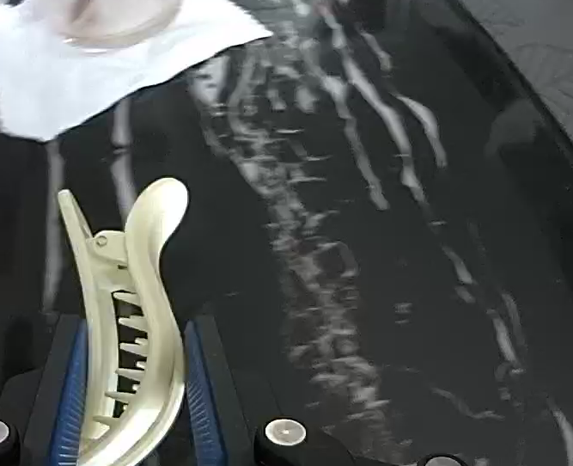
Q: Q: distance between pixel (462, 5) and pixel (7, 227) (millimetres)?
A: I get 246mm.
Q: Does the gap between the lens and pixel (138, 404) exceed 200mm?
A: no
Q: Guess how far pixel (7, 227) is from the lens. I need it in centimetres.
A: Roughly 17.8cm from the viewpoint.
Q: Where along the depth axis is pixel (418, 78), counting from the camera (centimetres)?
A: Estimated at 22.0cm.
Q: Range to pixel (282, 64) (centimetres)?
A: The camera is 22.5cm from pixel (282, 64).
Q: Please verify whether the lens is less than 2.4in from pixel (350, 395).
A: no
